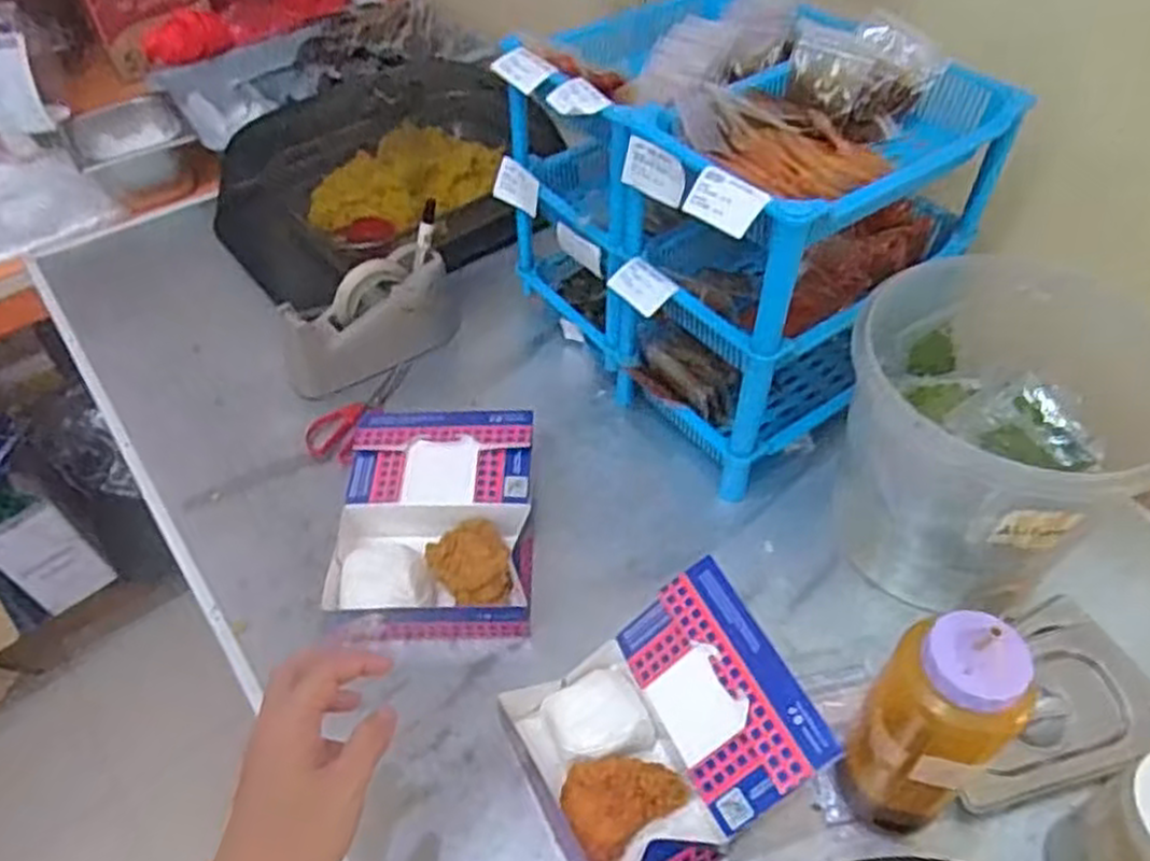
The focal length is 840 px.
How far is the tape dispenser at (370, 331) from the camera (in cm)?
95.7
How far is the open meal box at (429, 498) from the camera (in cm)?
79.9
